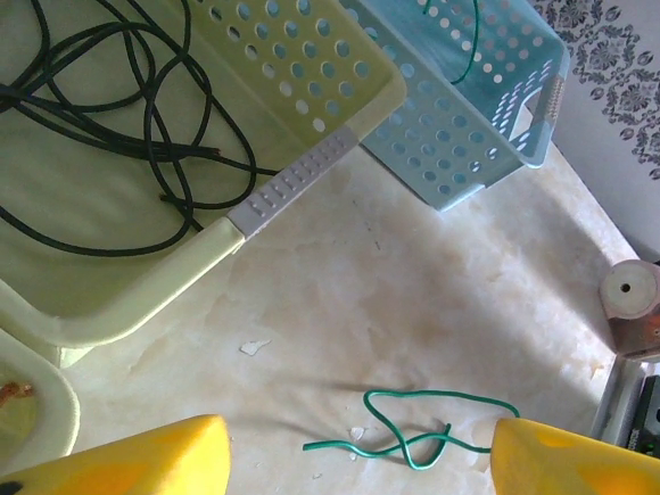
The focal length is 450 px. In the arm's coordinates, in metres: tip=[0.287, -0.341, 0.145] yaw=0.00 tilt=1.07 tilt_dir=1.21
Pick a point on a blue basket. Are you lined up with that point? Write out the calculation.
Blue basket: pixel (478, 137)
Where the gripper would land if lowered vertically: (192, 481)
Offset right in the picture ≈ 0.117 m
Offset up in the picture ≈ 0.197 m
Picture right, in the arm's axes = (cos(yaw), sin(yaw)) = (cos(0.00), sin(0.00)) = (1.000, 0.000)
Picture up, in the arm's axes = (-sin(yaw), cos(yaw)) = (0.000, 1.000)
Move = offset right × picture right + offset up × picture up = 0.117 × (1.000, 0.000) + 0.197 × (0.000, 1.000) = (0.117, 0.197) m
Goal = tip + move = (0.287, -0.341) + (0.117, 0.197) = (0.404, -0.144) m
Length of the move = √(0.117² + 0.197²) = 0.229 m
Lined up (within 0.02 m)? 0.229 ≥ 0.02, so no
